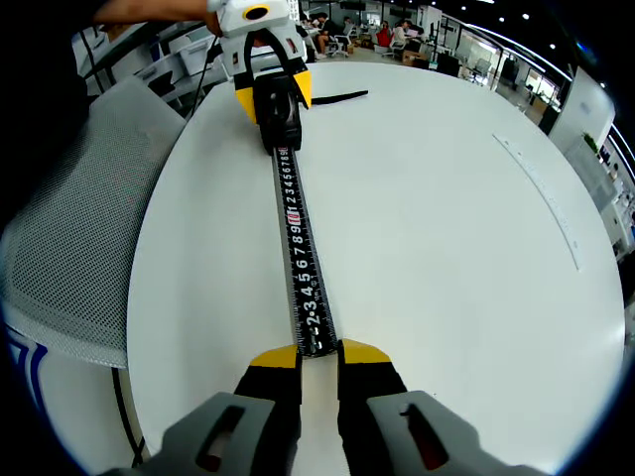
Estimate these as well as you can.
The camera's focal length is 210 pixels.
Tell me whether the point at <340, 277> is closer to the camera than the point at <199, 178>. (Y/N)

Y

depth from camera for the point at <316, 271>

About 14.2 cm

Work out how far the point at <391, 120> is from the point at <165, 296>.

About 34.4 cm

